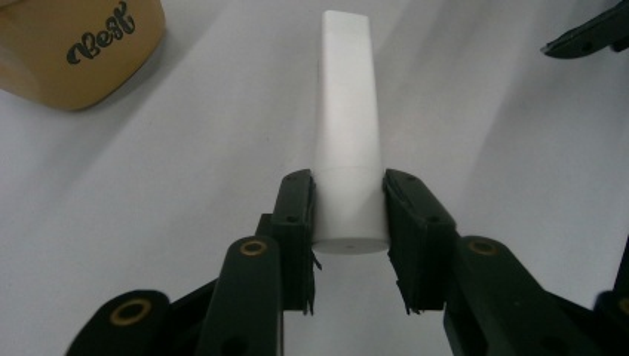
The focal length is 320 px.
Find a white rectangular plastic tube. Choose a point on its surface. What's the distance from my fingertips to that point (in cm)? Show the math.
Where the fingertips would meet: at (342, 199), depth ≈ 11.4 cm
White rectangular plastic tube: at (346, 134), depth ≈ 8.7 cm
Forward = object depth - fingertip depth = 8.7 - 11.4 = -2.7 cm
Right of the fingertips ≈ -0.1 cm
Down from the fingertips ≈ -1.9 cm
Distance = √(forward² + right² + down²) = √((-2.7)² + (-0.1)² + (-1.9)²) = 3.3 cm
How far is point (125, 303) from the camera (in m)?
0.06
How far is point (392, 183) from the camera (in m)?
0.09
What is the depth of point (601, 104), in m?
0.18
